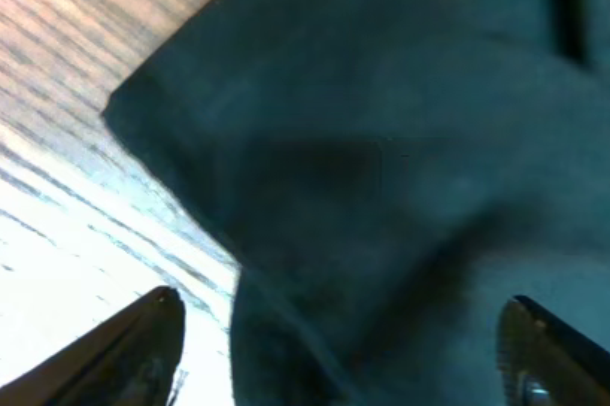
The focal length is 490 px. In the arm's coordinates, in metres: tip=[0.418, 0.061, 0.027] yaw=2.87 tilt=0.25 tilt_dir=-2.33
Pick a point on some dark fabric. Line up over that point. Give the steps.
Dark fabric: at (486, 121)
Going straight down, the gripper lands at: (325, 238)
Gap right in the picture: about 0.042 m
Gap up in the picture: about 0.031 m
Picture right, in the arm's axes = (cos(yaw), sin(yaw)) = (cos(2.87), sin(2.87)) = (-0.963, 0.268)
Picture up, in the arm's axes = (-sin(yaw), cos(yaw)) = (-0.268, -0.963)
Move = gap right * picture right + gap up * picture up = 0.042 * (-0.963, 0.268) + 0.031 * (-0.268, -0.963) = (-0.049, -0.019) m
Goal = tip + move = (0.418, 0.061) + (-0.049, -0.019) = (0.369, 0.042) m
Length of the move = sqrt((-0.049)^2 + (-0.019)^2) = 0.053 m
Lined up already (within 0.02 m)? 0.053 >= 0.02, so no
